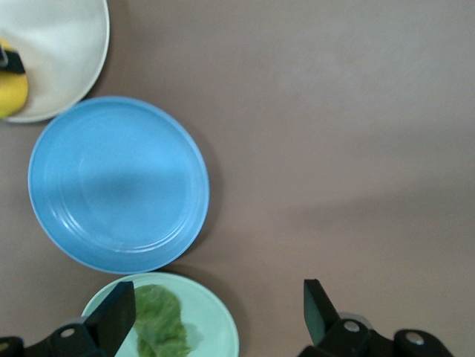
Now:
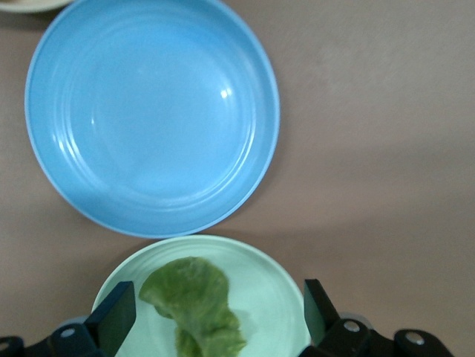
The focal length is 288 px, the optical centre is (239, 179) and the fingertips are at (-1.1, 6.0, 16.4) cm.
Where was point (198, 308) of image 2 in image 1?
[154, 323]
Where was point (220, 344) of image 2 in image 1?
[170, 350]
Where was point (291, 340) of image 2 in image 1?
[228, 347]
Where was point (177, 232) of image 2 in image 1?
[140, 269]
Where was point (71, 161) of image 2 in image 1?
[62, 217]
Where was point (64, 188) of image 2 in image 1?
[56, 236]
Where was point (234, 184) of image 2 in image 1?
[182, 233]
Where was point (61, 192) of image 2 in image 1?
[53, 239]
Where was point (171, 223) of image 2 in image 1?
[136, 262]
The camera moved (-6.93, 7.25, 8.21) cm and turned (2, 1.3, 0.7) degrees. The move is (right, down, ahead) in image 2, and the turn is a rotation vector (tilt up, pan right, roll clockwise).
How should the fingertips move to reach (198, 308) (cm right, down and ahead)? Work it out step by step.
Match in image 1: (154, 323)
Lens distortion: small
Without the rotation = (154, 323) rotated by (-2, -1.3, -0.7) degrees = (147, 338)
Disparity in x = 147 - 198 = -51 px
Pixels from centre = 147 - 239 = -92 px
Depth = (focal length * move right - pixels from centre * move ahead) / disparity = (288 * (-6.93) - (-92) * 8.21) / (-51) = (-1995.84 - (-755.32)) / (-51) = -1240.52 / (-51) = 24.3 cm
Right of the camera = (x - centre x) * depth / focal length = (198 - 239) * 24.3 / 288 = -3.5 cm
Down from the camera = (y - centre y) * depth / focal length = (308 - 179) * 24.3 / 288 = 10.9 cm
From the fingertips = (right, down, depth) - fingertips = (-3.5, 10.9, 24.3) - (-1.1, 6.0, 16.4) = (-2.4, 4.9, 7.9) cm
Between the fingers? no
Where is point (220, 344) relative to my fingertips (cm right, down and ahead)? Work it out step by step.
Match in image 1: (170, 350)
Lens distortion: small
Without the rotation = (170, 350) rotated by (-2, -1.3, -0.7) degrees = (164, 366)
Disparity in x = 164 - 220 = -56 px
Pixels from centre = 164 - 239 = -75 px
Depth = (focal length * move right - pixels from centre * move ahead) / disparity = (288 * (-6.93) - (-75) * 8.21) / (-56) = (-1995.84 - (-615.75)) / (-56) = -1380.09 / (-56) = 24.6 cm
Right of the camera = (x - centre x) * depth / focal length = (220 - 239) * 24.6 / 288 = -1.6 cm
Down from the camera = (y - centre y) * depth / focal length = (344 - 179) * 24.6 / 288 = 14.1 cm
From the fingertips = (right, down, depth) - fingertips = (-1.6, 14.1, 24.6) - (-1.1, 6.0, 16.4) = (-0.5, 8.1, 8.2) cm
Between the fingers? no
